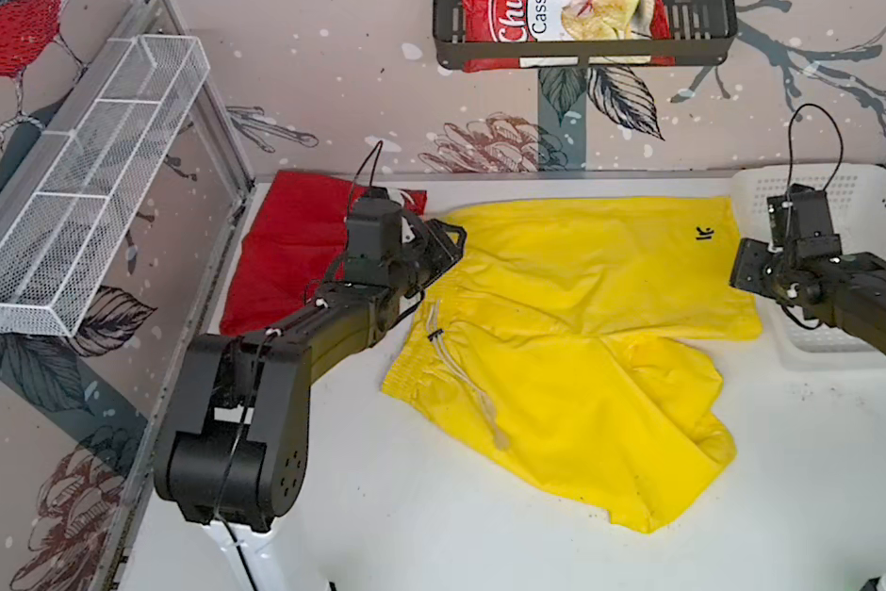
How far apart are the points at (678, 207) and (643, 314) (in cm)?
24.9
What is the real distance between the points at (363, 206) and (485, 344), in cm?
30.4
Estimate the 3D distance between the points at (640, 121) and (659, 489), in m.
0.642
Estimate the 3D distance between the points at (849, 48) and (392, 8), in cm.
73.6
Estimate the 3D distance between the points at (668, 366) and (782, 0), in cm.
58.4
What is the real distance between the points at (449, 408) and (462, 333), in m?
0.130
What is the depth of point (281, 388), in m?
0.514
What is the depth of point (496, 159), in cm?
127.2
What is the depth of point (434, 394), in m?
0.923
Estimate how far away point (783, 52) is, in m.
1.120
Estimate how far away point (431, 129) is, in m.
1.230
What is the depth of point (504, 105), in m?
1.197
